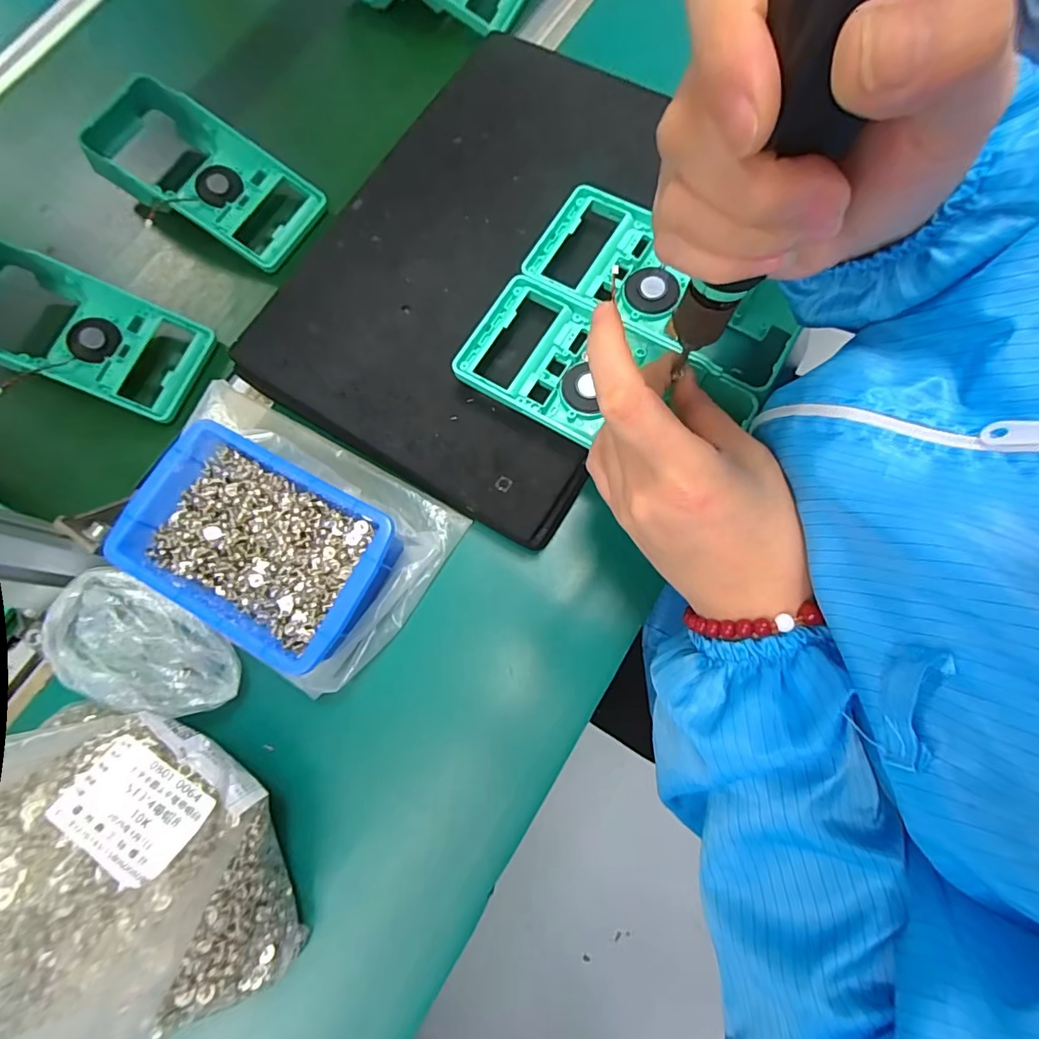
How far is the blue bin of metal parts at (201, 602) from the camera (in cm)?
30.3
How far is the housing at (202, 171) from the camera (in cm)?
40.6
